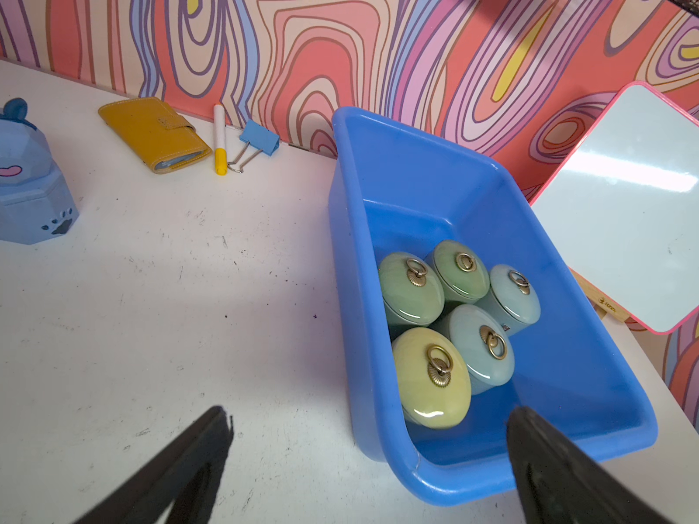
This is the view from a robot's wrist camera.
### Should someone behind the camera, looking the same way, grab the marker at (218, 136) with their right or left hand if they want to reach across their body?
Right.

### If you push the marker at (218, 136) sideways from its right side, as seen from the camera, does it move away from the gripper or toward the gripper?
Away from the gripper.

